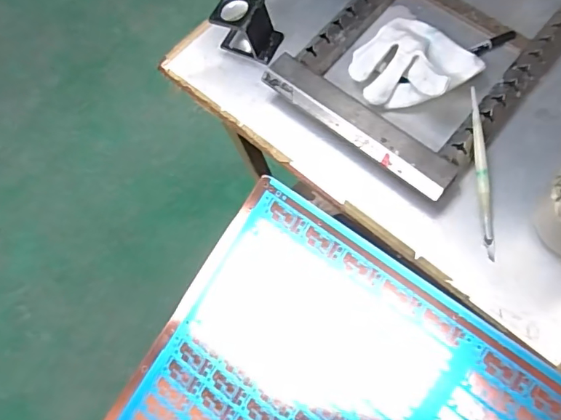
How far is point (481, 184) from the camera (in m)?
0.431
